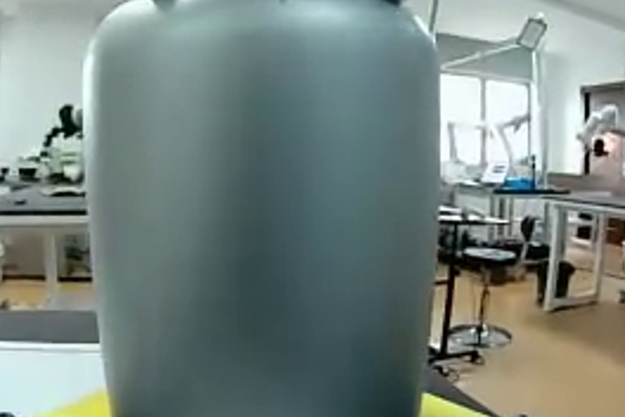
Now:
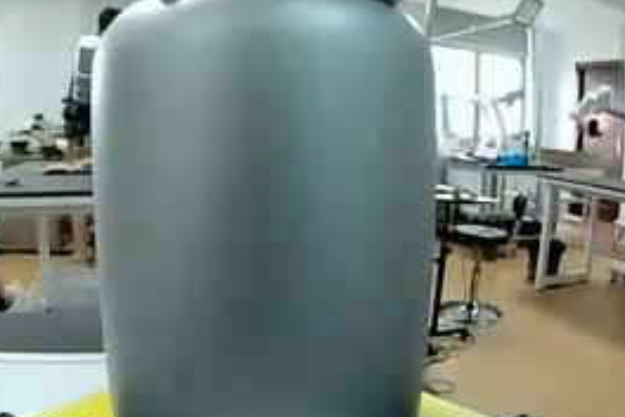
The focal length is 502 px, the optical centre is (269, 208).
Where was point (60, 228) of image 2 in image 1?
[67, 254]
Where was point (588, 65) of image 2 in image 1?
[593, 88]
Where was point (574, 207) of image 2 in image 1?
[582, 230]
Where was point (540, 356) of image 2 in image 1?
[551, 376]
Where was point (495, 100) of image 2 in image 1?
[502, 126]
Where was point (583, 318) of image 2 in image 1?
[593, 338]
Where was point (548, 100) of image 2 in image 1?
[554, 125]
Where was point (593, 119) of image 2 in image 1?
[599, 139]
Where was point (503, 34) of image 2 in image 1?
[508, 60]
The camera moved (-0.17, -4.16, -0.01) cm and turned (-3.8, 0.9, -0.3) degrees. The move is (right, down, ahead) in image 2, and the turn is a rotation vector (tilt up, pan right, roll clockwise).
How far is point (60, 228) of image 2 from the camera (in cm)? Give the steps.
Same point in image 1: (67, 254)
Lens distortion: too large to triangulate
Estimated depth ~ 369.4 cm
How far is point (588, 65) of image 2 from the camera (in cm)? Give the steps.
Same point in image 1: (593, 88)
Lens distortion: too large to triangulate
Estimated depth ~ 506.7 cm
